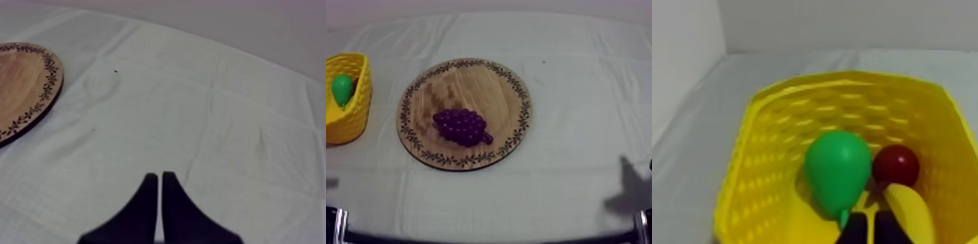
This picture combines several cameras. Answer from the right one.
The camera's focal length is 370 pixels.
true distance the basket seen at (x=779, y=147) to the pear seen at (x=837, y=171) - 7.6 centimetres
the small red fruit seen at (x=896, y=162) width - 4.6 centimetres
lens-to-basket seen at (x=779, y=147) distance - 37.6 centimetres
